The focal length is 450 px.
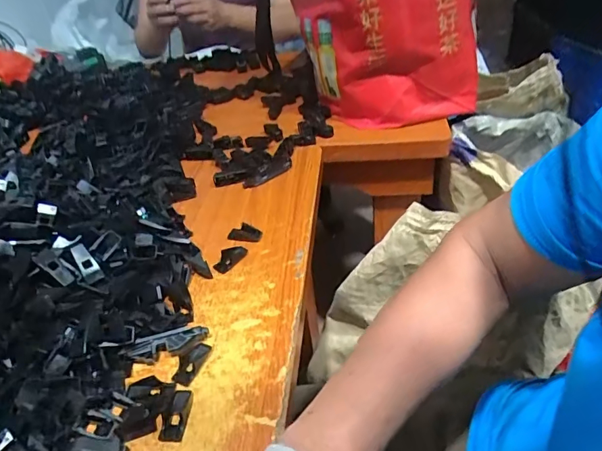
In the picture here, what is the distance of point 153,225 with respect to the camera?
0.529 meters

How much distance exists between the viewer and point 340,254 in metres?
1.550

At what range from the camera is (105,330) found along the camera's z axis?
398 mm

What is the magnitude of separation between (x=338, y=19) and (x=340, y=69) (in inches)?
2.97

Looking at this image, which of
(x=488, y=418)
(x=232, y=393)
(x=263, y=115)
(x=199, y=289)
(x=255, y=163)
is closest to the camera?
(x=232, y=393)

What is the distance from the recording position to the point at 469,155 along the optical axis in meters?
0.747

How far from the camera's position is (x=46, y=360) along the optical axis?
384 millimetres

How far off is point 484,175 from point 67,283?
2.036ft

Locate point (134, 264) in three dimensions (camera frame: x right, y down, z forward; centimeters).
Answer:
(-17.4, 4.1, 47.1)

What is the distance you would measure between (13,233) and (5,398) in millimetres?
157

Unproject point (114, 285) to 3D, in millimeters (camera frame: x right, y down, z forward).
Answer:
(-185, 59, 446)

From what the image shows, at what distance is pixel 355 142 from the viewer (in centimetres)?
73.8

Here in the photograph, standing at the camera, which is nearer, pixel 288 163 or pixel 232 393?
pixel 232 393

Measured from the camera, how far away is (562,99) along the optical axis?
972 mm

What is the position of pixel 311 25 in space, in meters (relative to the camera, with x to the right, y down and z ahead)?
(0.018, -0.335, 0.753)

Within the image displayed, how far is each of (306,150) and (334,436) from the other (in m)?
0.505

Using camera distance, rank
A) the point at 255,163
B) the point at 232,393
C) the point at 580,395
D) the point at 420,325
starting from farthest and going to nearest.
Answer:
the point at 255,163, the point at 232,393, the point at 420,325, the point at 580,395

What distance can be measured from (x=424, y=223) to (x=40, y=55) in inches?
41.19

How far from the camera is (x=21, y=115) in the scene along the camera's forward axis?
859mm

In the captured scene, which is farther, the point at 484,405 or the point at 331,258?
the point at 331,258

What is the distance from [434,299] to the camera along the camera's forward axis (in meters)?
0.332

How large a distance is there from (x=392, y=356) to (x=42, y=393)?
0.905 feet

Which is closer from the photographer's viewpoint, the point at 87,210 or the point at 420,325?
the point at 420,325
